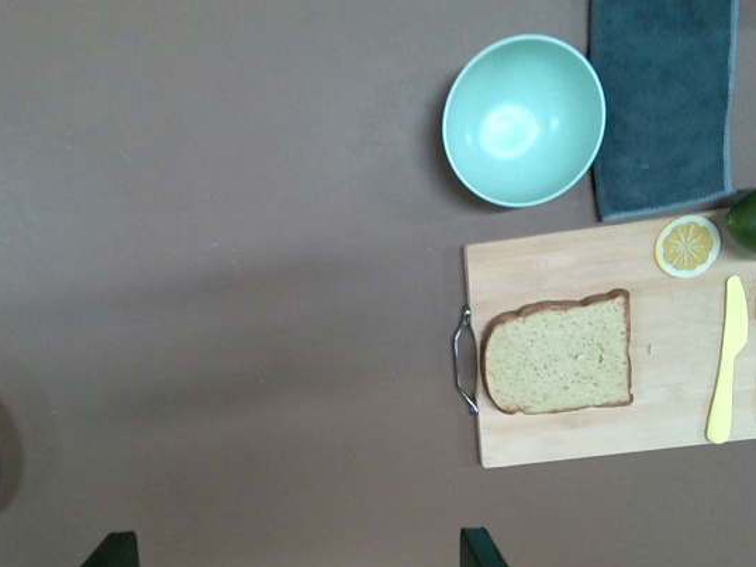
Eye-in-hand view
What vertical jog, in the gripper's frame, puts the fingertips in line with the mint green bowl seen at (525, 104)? Target offset 229 mm up.
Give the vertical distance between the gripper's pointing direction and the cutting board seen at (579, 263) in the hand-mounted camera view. Target offset 91 mm up.
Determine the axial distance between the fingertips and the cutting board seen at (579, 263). Estimated 365 mm.
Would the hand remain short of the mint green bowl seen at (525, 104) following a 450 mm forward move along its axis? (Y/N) N
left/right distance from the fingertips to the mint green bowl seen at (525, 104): Just about 181 mm to the right.
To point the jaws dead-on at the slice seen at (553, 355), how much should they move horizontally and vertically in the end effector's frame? Needs 227 mm to the right and 2 mm up to point at the slice seen at (553, 355).
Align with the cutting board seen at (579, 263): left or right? Going by the photo, right.
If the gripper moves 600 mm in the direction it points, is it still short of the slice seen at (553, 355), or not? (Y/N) N
